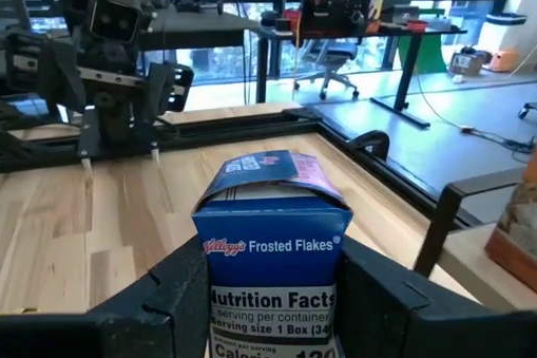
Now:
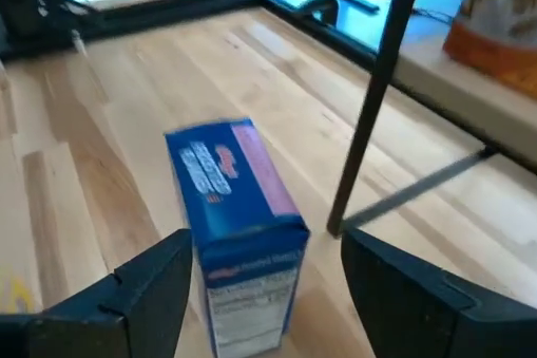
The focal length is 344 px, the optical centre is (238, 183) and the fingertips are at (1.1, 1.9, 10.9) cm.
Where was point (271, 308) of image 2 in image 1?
out of view
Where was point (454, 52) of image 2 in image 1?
[495, 256]
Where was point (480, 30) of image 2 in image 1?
[519, 245]
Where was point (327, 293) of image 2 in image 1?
out of view
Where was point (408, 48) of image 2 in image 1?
[452, 242]
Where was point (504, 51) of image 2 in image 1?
out of view
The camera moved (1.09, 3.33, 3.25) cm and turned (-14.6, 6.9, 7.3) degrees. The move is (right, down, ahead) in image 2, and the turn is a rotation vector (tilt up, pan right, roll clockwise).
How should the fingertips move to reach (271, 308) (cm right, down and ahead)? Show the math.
Match in image 1: out of view, so can't triangulate
Depth ≈ 15.8 cm
Right of the camera = (x − centre x) × depth ÷ focal length = (271 − 238) × 15.8 ÷ 344 = 1.5 cm
Down from the camera = (y − centre y) × depth ÷ focal length = (308 − 183) × 15.8 ÷ 344 = 5.7 cm
From the fingertips = (right, down, depth) − fingertips = (1.5, 5.7, 15.8) − (1.1, 1.9, 10.9) = (0.4, 3.8, 4.9) cm
Would the fingertips close on that exact spot? no
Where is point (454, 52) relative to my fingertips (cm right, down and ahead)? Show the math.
Match in image 1: (495, 256)
Lens distortion: small
Corrected for the turn = (495, 256) rotated by (14.6, -6.9, -7.3) degrees = (435, 137)
Shift in y = 137 − 52 = 85 px
Pixels from centre = 137 − 183 = -46 px
Depth = (focal length × move down − pixels from centre × move ahead) ÷ shift = (344 × 3.33 − (-46) × 3.25) ÷ 85 = (1145.52 − (-149.5)) ÷ 85 = 1295.02 ÷ 85 = 15.2 cm
Right of the camera = (x − centre x) × depth ÷ focal length = (454 − 238) × 15.2 ÷ 344 = 9.5 cm
Down from the camera = (y − centre y) × depth ÷ focal length = (52 − 183) × 15.2 ÷ 344 = -5.8 cm
From the fingertips = (right, down, depth) − fingertips = (9.5, -5.8, 15.2) − (1.1, 1.9, 10.9) = (8.4, -7.7, 4.3) cm
Would the fingertips close on that exact spot? no
